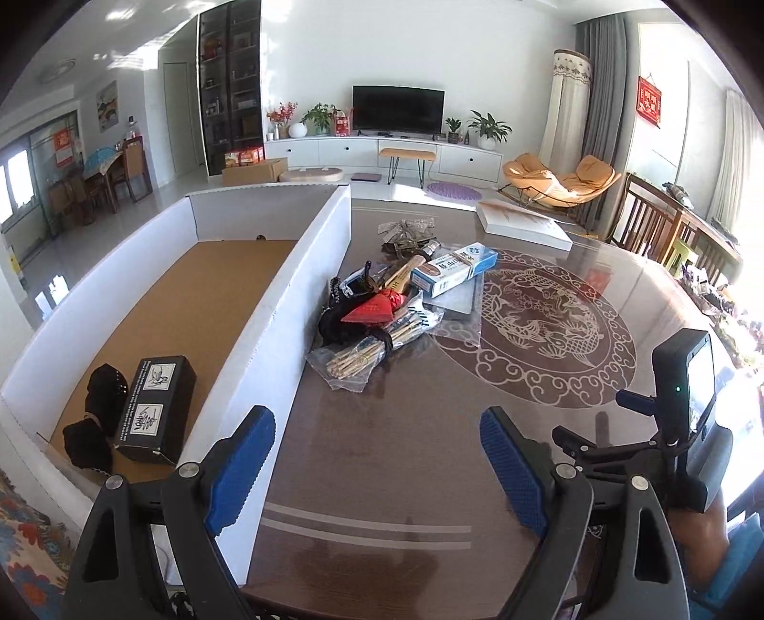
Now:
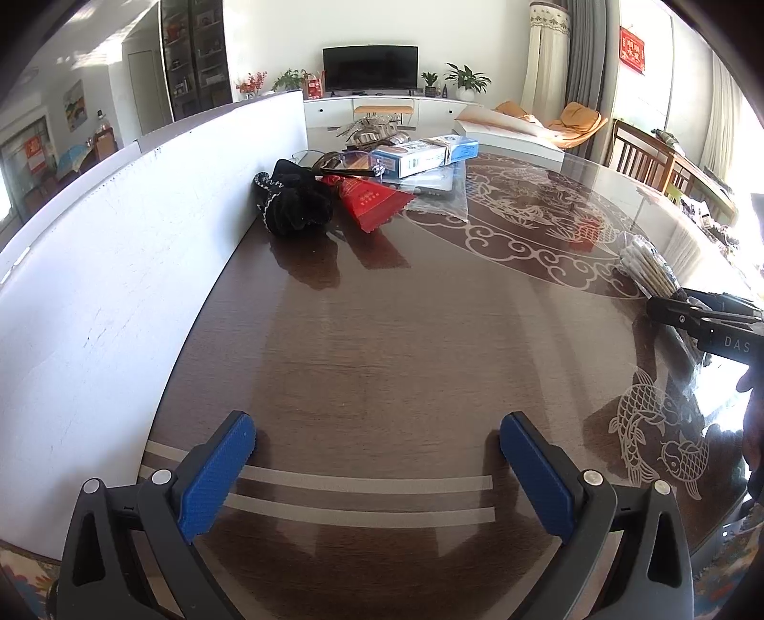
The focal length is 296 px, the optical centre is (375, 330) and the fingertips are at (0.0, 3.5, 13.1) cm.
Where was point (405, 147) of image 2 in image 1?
[438, 265]
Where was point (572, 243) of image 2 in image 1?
[556, 360]
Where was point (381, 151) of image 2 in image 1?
[420, 272]
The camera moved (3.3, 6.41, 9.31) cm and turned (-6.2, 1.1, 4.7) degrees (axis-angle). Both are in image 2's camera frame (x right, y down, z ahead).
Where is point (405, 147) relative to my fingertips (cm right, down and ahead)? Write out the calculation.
In image 1: (438, 265)
Lens distortion: too large to triangulate
Depth by eye ≈ 26.6 cm
Right of the camera ≈ 3.2 cm
Down from the camera ≈ -19.2 cm
From the fingertips = (right, down, depth) - fingertips = (3.2, -19.2, 26.6) - (0.0, 3.5, 13.1) = (3.2, -22.7, 13.5) cm
Would closing now pinch that exact spot? no
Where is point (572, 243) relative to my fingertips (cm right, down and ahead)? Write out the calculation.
In image 1: (556, 360)
Lens distortion: too large to triangulate
Depth by eye ≈ 21.7 cm
Right of the camera ≈ 18.0 cm
Down from the camera ≈ -7.9 cm
From the fingertips = (right, down, depth) - fingertips = (18.0, -7.9, 21.7) - (0.0, 3.5, 13.1) = (18.0, -11.4, 8.6) cm
Would closing now pinch that exact spot? no
